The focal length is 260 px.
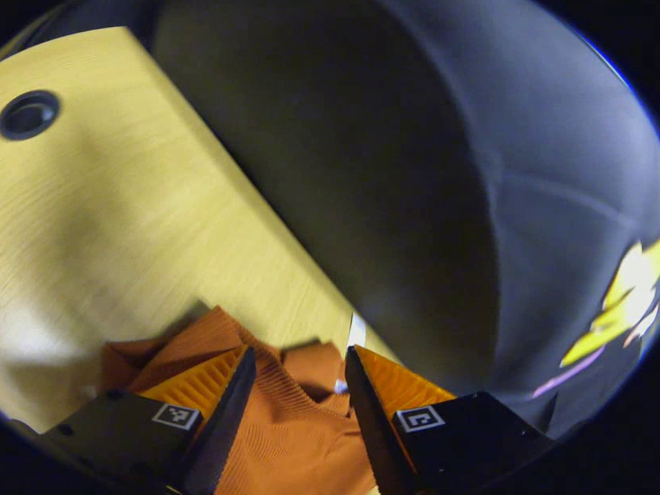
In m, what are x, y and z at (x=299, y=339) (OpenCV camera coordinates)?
(-0.029, 0.107, 0.243)

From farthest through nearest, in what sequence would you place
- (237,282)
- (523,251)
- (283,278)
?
(283,278) > (237,282) > (523,251)

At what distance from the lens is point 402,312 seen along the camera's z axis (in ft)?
0.961

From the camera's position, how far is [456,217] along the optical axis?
15.6cm

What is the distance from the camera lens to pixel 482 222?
0.489 feet

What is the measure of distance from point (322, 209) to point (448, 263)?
0.119 metres

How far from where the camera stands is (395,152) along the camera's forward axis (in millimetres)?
142

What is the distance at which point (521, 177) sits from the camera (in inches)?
4.56

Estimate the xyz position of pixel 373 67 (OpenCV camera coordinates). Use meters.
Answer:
(0.026, -0.107, 0.101)

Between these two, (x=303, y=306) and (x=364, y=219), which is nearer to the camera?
(x=364, y=219)

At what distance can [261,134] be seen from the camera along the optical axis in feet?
0.583

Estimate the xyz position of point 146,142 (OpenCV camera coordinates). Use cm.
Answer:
(-14.1, -9.5, 14.5)

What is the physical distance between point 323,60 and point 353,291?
26.8 cm

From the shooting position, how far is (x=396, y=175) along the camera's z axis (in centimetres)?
15.6

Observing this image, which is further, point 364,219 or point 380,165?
point 364,219

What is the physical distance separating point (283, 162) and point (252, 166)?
0.037 m

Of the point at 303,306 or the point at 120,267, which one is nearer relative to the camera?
the point at 120,267

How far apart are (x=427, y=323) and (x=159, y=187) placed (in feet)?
1.059

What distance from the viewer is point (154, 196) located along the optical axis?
0.494 feet

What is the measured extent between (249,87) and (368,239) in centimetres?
17.2

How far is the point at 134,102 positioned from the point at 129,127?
3.4 cm

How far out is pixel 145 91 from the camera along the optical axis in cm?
13.8

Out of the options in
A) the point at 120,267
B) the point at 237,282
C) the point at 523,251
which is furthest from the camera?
the point at 237,282
